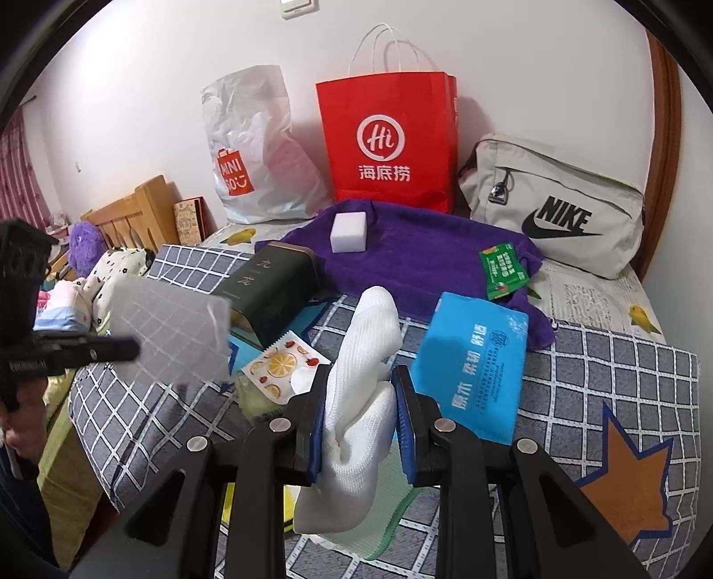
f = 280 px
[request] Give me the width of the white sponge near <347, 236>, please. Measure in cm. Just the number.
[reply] 5.2
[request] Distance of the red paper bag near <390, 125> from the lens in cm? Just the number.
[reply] 38.1
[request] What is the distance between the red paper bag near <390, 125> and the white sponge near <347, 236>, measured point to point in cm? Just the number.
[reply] 20.4
